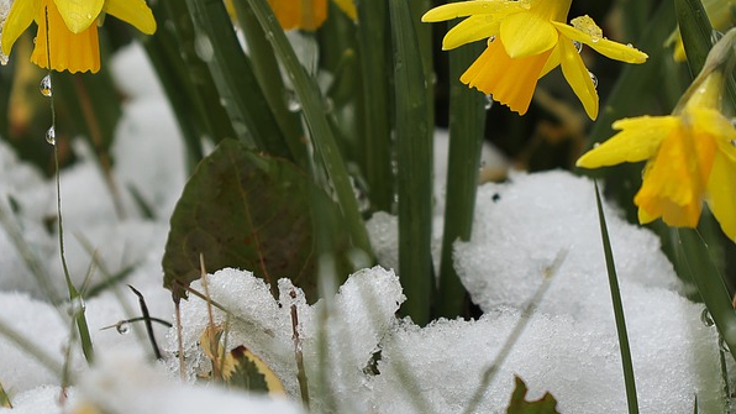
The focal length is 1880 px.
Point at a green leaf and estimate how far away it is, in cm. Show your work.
Pixel: (245, 219)
Endpoints: (171, 228), (327, 207)
Size in pixels = sqrt((327 - 171)^2 + (228 - 207)^2) = 157 px
Physical size: about 4.5 cm
Depth = focal length * physical size / size in pixels = 1880 * 4.5 / 157 = 53.9 cm
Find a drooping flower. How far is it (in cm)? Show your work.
Pixel: (531, 41)
Endpoints: (424, 20), (646, 54)
Size in pixels = sqrt((646 - 424)^2 + (54 - 20)^2) = 225 px
Physical size: about 5.7 cm
Depth = focal length * physical size / size in pixels = 1880 * 5.7 / 225 = 47.6 cm
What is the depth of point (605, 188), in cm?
59.8
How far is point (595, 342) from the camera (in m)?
0.521
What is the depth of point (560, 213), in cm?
57.7
